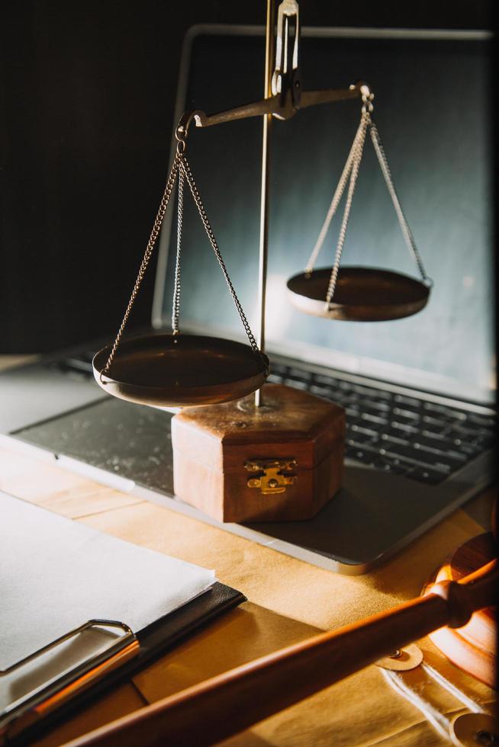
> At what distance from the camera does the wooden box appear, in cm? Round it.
67 cm
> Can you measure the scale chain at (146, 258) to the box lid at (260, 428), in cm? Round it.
12 cm
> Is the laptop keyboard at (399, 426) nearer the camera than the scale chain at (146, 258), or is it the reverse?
the scale chain
